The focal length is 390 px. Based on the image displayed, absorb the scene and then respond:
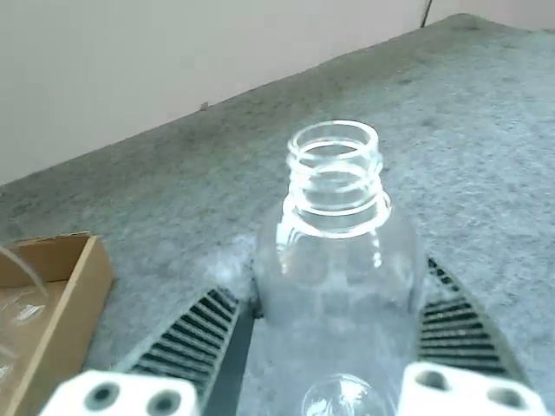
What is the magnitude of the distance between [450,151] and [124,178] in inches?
12.33

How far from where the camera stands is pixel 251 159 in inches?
15.41

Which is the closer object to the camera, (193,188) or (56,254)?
(56,254)

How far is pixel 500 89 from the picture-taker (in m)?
0.440

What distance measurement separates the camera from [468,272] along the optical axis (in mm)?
257

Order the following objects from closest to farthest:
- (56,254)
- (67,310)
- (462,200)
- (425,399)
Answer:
(425,399), (67,310), (56,254), (462,200)

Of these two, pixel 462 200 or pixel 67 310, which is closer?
pixel 67 310

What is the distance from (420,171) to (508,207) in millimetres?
75

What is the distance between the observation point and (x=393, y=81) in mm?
482

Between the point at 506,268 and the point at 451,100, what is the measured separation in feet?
0.792

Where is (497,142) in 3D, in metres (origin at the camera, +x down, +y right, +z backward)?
(-0.060, 0.204, -0.364)

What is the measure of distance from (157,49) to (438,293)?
0.415 metres

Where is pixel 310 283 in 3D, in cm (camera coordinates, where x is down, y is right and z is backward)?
(2.0, 0.9, -10.3)

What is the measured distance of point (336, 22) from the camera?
20.89 inches

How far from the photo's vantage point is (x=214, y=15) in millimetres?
441

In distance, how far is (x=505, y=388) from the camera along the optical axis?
0.072m

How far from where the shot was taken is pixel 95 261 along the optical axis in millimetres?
261

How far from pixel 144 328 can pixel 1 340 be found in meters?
0.096

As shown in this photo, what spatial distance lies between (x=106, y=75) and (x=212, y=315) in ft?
1.274

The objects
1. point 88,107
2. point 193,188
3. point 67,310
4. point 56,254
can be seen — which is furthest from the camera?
point 88,107

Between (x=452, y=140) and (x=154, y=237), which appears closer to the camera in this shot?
(x=154, y=237)

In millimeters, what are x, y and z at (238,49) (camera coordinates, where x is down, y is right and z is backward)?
(-191, -46, -476)

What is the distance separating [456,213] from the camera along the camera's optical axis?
299 millimetres
